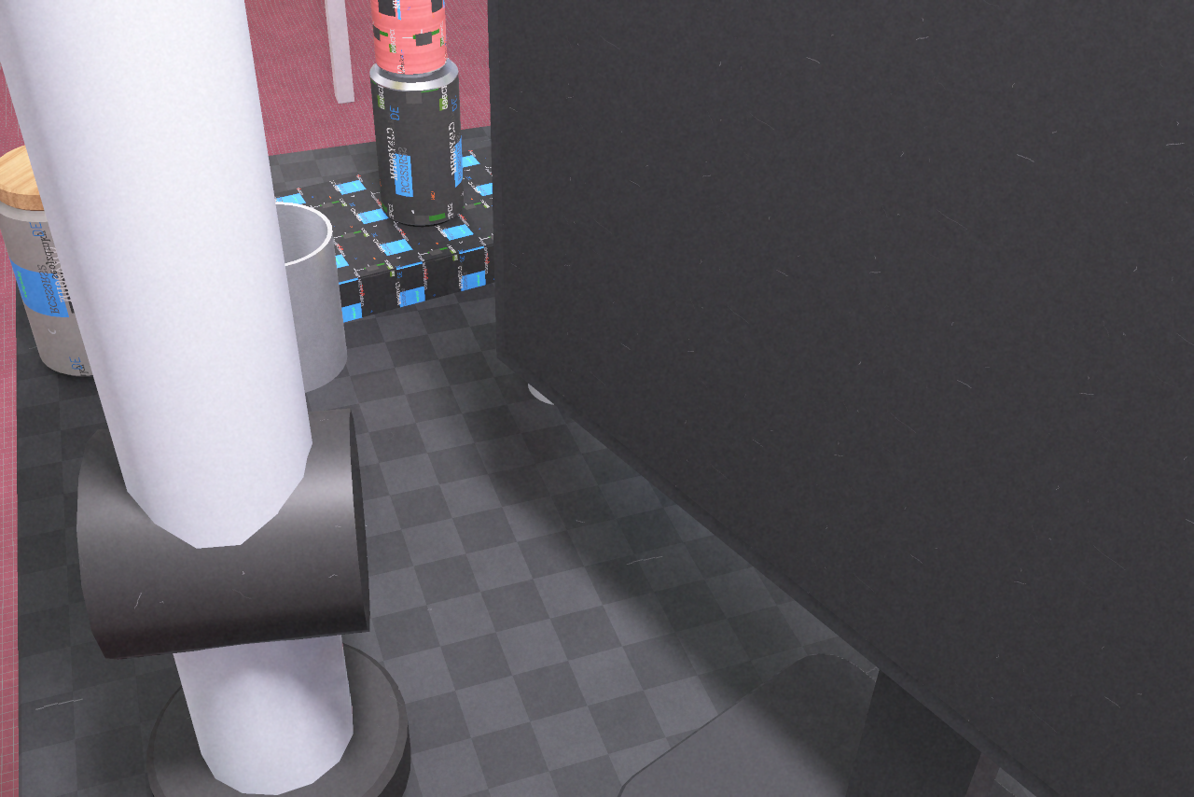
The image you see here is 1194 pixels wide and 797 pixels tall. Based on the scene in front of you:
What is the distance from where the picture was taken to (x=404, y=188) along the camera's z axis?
96.8 centimetres

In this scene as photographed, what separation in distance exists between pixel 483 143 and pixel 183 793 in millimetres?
732

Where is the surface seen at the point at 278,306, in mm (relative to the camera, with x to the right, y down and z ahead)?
(-114, -33, 448)

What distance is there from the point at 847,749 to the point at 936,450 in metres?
0.255

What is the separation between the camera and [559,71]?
54.7 cm

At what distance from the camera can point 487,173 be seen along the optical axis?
106.4 cm

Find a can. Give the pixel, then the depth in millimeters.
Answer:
[419,146], 944 millimeters

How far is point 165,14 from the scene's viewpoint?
1.165ft

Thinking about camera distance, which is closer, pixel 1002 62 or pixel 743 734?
pixel 1002 62

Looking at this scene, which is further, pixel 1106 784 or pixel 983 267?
pixel 1106 784

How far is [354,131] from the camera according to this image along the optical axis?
309.4 cm

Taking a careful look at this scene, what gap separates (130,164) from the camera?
1.240 feet

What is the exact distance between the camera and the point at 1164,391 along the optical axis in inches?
14.68

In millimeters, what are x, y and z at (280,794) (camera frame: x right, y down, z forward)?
(-150, 188, 594)

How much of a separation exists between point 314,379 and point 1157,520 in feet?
2.026

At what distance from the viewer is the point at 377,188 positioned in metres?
1.039

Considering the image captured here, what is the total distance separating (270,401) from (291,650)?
134 mm

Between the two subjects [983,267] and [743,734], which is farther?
[743,734]
